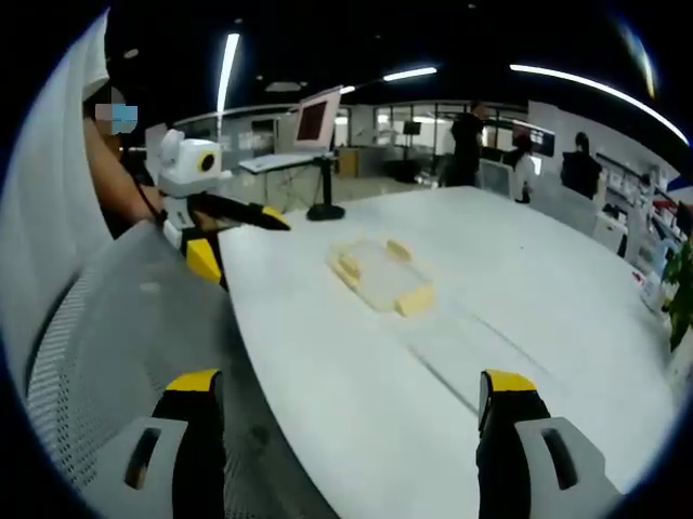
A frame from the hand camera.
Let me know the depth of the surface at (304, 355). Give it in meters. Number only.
0.230
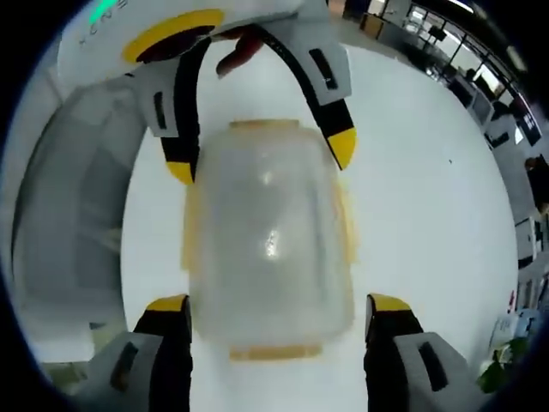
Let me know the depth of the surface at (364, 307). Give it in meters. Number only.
0.164
